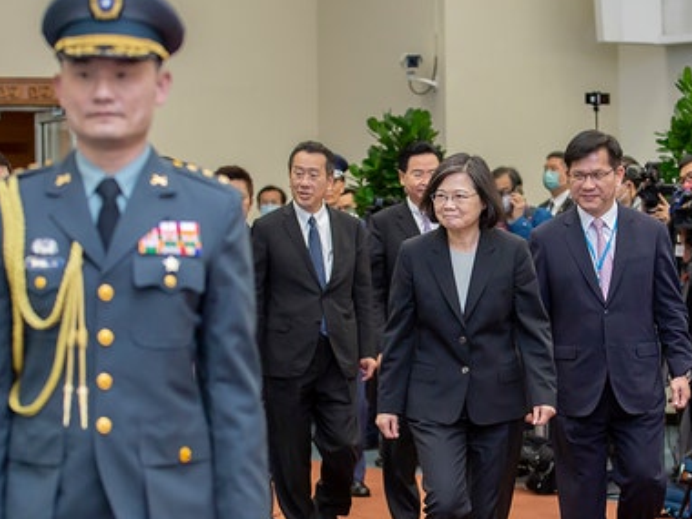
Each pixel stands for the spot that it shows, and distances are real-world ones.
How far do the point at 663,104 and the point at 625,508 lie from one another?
8.97 meters

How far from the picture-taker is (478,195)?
7317 millimetres

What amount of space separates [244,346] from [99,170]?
0.48 meters

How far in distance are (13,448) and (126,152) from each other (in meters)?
0.65

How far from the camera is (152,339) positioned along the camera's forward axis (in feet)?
12.2

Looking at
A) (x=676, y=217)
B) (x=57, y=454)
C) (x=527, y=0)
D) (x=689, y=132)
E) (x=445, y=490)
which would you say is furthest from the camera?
(x=527, y=0)

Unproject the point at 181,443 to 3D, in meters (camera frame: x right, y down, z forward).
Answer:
(-0.33, 0.37, 3.71)

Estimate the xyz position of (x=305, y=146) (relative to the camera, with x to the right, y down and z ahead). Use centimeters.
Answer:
(-20, -56, 908)

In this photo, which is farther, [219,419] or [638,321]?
[638,321]

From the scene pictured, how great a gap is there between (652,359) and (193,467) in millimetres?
4099

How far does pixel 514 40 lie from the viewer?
16334mm

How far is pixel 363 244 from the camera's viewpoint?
9156 mm

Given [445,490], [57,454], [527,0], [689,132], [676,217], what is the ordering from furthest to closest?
1. [527,0]
2. [689,132]
3. [676,217]
4. [445,490]
5. [57,454]

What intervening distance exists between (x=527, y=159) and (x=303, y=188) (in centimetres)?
778

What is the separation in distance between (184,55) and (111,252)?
14050 millimetres

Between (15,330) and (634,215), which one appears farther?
(634,215)

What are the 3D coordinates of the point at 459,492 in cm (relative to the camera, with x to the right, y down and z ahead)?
(44, 90, 705)

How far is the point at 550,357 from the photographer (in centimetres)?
727

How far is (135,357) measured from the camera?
3.70 m

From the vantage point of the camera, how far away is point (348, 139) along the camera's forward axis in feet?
57.6

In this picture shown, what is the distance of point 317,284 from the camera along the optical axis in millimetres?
8907

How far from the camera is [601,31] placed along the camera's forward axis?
1592 cm

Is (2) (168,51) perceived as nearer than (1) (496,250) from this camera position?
Yes
